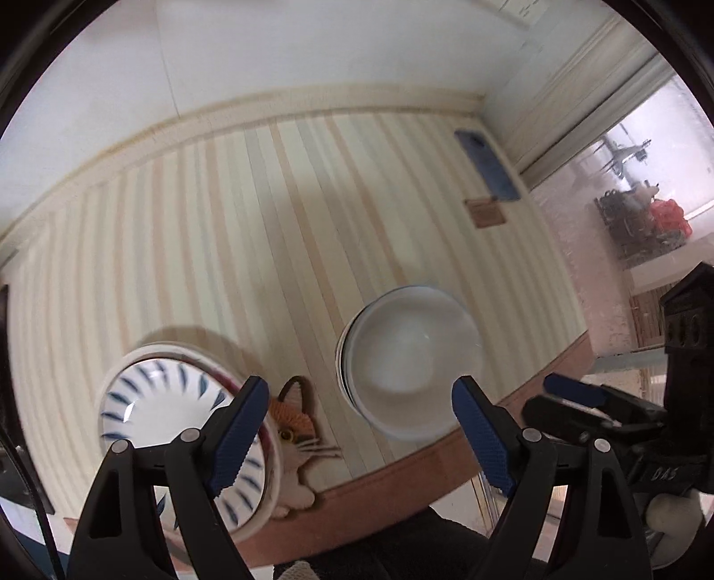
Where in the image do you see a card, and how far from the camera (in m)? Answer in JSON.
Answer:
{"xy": [485, 213], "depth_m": 0.359}

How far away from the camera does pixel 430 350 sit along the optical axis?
0.885ft

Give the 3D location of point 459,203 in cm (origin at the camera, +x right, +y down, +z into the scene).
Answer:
(14.4, -14.3, 35.1)

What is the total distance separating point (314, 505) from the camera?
217 millimetres

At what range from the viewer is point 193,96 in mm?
218

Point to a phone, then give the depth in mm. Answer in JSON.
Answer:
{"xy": [489, 165], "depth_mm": 393}

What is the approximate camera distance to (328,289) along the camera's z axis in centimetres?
27.8

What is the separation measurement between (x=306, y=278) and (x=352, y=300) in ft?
0.172

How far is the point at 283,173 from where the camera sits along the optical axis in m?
0.302

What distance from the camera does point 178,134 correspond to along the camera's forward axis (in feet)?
0.839

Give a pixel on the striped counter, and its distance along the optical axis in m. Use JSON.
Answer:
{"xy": [249, 232], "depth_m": 0.274}

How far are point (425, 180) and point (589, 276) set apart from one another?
1.428 ft

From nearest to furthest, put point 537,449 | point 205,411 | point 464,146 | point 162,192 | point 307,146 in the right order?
point 537,449, point 205,411, point 162,192, point 307,146, point 464,146

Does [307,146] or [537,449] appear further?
[307,146]

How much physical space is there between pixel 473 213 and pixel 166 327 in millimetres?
413

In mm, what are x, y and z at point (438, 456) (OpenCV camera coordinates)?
(88, 168, 256)

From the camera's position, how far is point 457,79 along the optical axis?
0.329m

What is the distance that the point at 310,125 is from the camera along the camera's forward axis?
332mm

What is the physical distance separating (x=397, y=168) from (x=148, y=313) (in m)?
0.359

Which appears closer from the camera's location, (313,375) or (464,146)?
(313,375)
